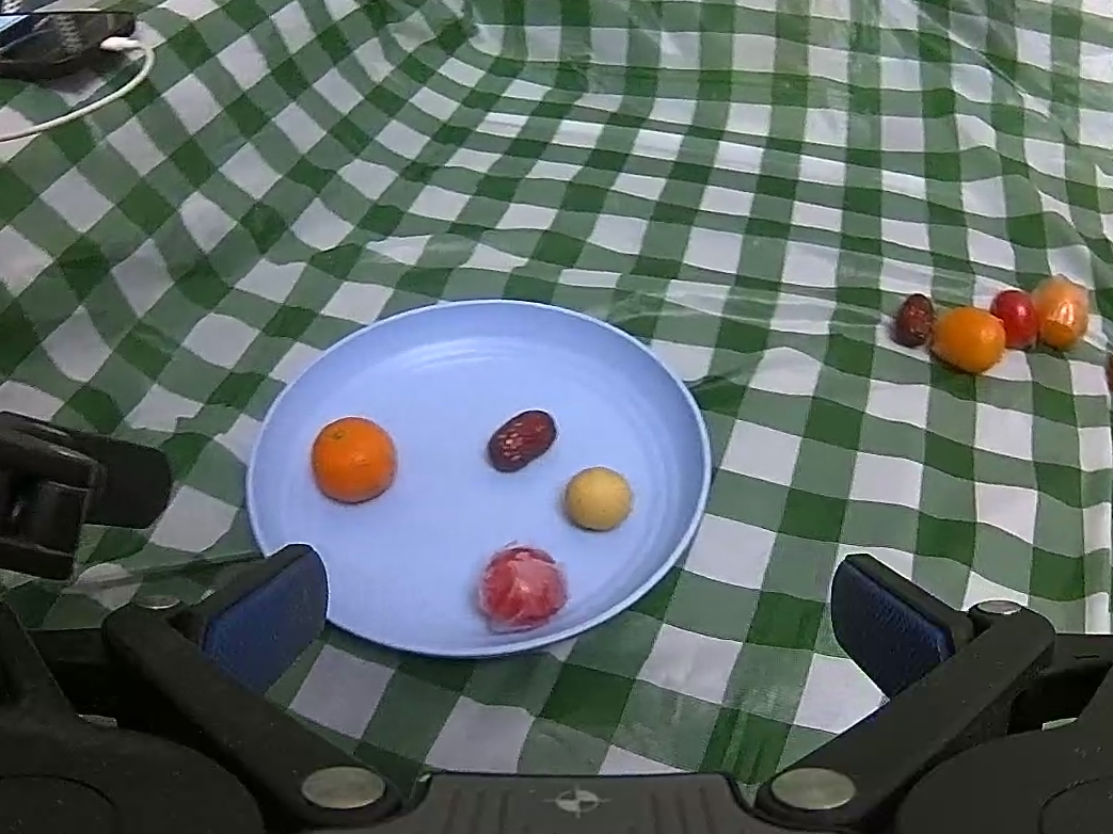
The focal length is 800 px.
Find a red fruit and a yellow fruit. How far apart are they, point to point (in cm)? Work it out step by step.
Red fruit: pixel (524, 591), depth ~ 28.5 cm
Yellow fruit: pixel (969, 336), depth ~ 39.9 cm
Gap across the image ~ 25.2 cm
Depth gap = 39.9 - 28.5 = 11.4 cm
Distance = sqrt(gap across the image**2 + depth gap**2) = sqrt(25.2**2 + 11.4**2) = 27.7 cm
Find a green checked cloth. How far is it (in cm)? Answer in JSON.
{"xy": [720, 9], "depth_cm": 60.7}
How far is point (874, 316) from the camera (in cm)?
44.1
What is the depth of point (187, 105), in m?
0.43
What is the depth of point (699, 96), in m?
0.62
